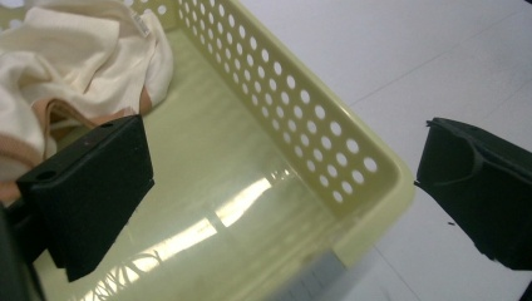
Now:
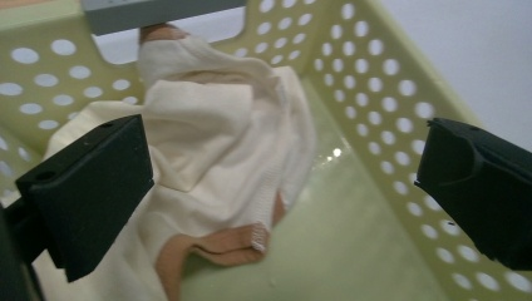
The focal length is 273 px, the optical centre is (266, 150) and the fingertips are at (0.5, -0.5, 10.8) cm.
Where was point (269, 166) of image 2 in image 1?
[135, 71]
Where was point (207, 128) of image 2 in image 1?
[83, 47]
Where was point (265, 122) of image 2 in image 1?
[134, 48]
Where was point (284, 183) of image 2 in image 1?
[148, 83]
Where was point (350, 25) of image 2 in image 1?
out of view
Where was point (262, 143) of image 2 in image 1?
[133, 62]
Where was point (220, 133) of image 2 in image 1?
[94, 52]
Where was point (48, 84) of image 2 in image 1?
out of view
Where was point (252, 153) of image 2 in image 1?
[125, 68]
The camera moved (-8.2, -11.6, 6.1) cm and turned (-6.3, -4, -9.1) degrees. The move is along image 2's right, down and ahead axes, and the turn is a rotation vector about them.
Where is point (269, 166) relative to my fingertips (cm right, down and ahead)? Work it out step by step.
In image 1: (135, 71)
Lens distortion: small
Corrected for the turn = (135, 71) rotated by (6.3, 4, 9.1) degrees = (169, 21)
Parallax in y = 21 - 166 = -145 px
Pixels from centre = 21 - 150 = -129 px
Depth = (focal length * move down - pixels from centre * move ahead) / parallax = (273 * (-11.6) - (-129) * 6.1) / (-145) = (-3166.8 - (-786.9)) / (-145) = -2379.9 / (-145) = 16.4 cm
Right of the camera = (x - centre x) * depth / focal length = (269 - 266) * 16.4 / 273 = 0.2 cm
Down from the camera = (y - centre y) * depth / focal length = (166 - 150) * 16.4 / 273 = 1.0 cm
Offset = (right, down, depth) - fingertips = (0.2, 1.0, 16.4) - (0.5, -0.5, 10.8) = (-0.3, 1.5, 5.6) cm
Between the fingers? no
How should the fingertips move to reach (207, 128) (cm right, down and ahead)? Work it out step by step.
In image 1: (83, 47)
Lens distortion: small
Corrected for the turn = (83, 47) rotated by (6.3, 4, 9.1) degrees = (121, -11)
Parallax in y = -11 - 128 = -139 px
Pixels from centre = -11 - 150 = -161 px
Depth = (focal length * move down - pixels from centre * move ahead) / parallax = (273 * (-11.6) - (-161) * 6.1) / (-139) = (-3166.8 - (-982.1)) / (-139) = -2184.7 / (-139) = 15.7 cm
Right of the camera = (x - centre x) * depth / focal length = (207 - 266) * 15.7 / 273 = -3.4 cm
Down from the camera = (y - centre y) * depth / focal length = (128 - 150) * 15.7 / 273 = -1.3 cm
Offset = (right, down, depth) - fingertips = (-3.4, -1.3, 15.7) - (0.5, -0.5, 10.8) = (-3.9, -0.8, 4.9) cm
Between the fingers? no
